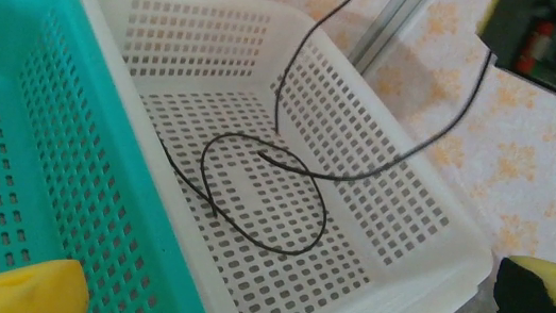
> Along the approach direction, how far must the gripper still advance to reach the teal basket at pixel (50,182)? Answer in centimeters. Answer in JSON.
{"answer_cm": 17.6}
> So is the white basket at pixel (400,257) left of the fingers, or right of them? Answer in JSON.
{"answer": "right"}
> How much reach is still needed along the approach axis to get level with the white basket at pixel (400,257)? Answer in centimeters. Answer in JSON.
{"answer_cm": 23.7}
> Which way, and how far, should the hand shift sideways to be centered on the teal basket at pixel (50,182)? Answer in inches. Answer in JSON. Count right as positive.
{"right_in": -6.7}
